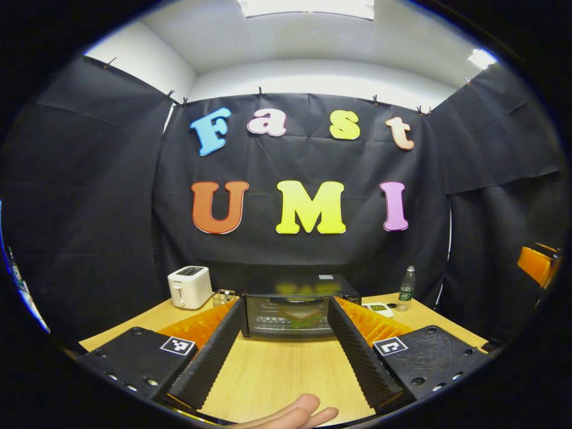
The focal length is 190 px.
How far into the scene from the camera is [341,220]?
0.894m

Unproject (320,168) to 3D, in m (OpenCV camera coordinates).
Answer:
(0.175, -0.270, 0.941)

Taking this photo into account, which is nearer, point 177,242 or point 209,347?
point 209,347

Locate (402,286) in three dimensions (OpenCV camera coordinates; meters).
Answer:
(0.431, 0.300, 0.562)

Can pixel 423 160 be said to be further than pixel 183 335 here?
Yes

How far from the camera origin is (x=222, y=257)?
86.4 cm

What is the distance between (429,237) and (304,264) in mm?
724

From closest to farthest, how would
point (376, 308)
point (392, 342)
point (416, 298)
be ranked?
point (392, 342), point (376, 308), point (416, 298)

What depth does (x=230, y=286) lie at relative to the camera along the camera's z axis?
2.773 ft

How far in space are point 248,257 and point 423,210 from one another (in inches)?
38.74

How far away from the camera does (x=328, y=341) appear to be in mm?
438

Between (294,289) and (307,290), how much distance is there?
42 mm

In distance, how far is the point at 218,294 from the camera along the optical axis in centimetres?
66.3

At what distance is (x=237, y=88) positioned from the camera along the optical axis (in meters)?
1.091

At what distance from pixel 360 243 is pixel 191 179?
3.115 feet

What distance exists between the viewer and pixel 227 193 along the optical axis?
92.3 cm

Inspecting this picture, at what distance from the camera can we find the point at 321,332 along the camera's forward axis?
447mm

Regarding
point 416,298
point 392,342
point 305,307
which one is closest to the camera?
point 392,342

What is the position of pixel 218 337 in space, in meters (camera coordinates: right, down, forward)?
(-0.038, 0.079, 0.081)

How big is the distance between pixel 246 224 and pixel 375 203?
0.642 m

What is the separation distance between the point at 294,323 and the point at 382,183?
836 millimetres

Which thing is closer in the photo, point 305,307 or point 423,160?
point 305,307

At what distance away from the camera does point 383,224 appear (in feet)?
2.808
